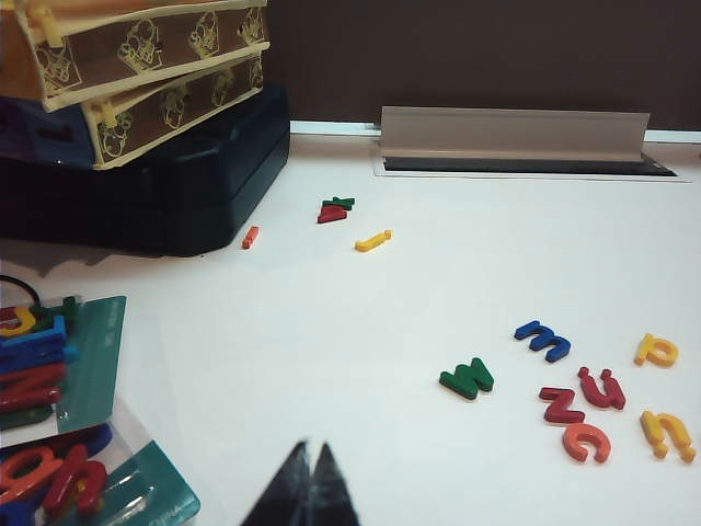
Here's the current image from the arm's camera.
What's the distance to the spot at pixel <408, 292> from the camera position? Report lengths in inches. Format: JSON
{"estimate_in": 15.4}
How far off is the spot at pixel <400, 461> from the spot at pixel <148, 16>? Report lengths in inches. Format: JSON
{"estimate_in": 13.2}
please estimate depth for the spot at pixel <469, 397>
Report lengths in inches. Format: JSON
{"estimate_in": 11.8}
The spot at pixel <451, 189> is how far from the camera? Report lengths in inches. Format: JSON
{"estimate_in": 22.3}
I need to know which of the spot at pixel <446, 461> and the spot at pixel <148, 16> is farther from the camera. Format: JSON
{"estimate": "spot at pixel <148, 16>"}
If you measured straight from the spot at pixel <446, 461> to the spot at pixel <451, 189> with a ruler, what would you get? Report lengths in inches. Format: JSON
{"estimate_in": 14.3}
